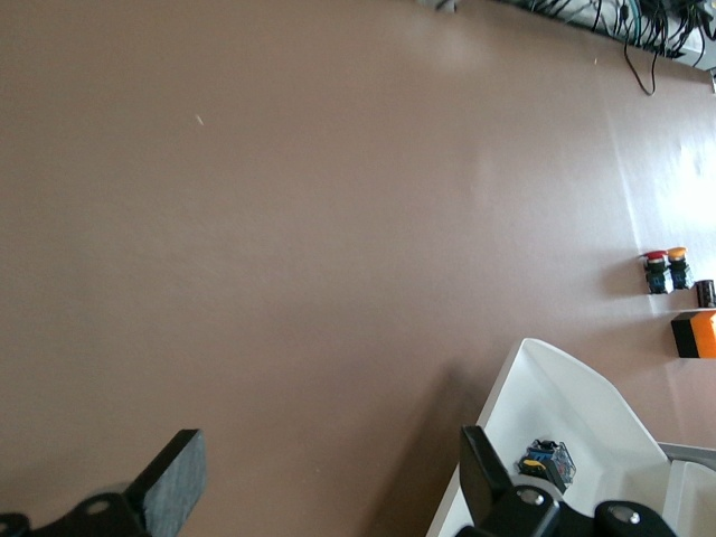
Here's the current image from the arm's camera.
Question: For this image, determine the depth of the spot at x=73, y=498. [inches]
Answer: It's roughly 10.5 inches from the lens.

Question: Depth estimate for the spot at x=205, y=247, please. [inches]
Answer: Roughly 13.2 inches from the viewpoint.

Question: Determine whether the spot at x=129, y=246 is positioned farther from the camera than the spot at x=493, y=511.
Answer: yes

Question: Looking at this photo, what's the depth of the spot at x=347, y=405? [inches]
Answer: The depth is 15.3 inches.

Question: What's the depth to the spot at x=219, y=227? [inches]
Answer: It's 13.5 inches away.

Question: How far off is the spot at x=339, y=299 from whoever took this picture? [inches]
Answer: Close to 15.8 inches.

